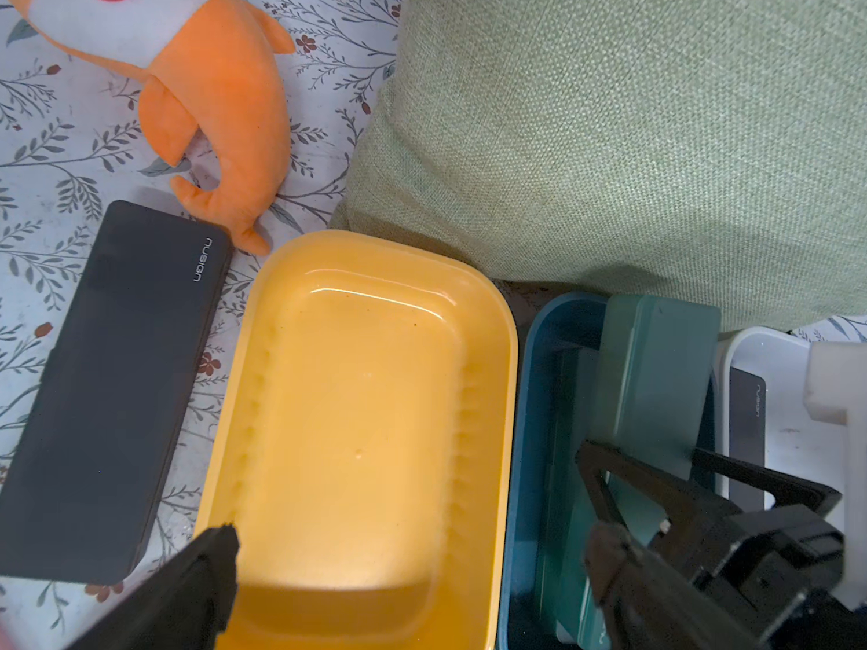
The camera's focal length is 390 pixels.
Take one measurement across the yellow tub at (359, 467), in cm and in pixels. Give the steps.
Real span ~ 16.1 cm
Edge pixels: (213, 450), (508, 471)
Span in the image = sqrt((508 - 213)**2 + (471 - 450)**2) = 296 px
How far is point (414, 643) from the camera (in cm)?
24.8
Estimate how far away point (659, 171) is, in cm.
17.9
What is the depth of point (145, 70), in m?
0.230
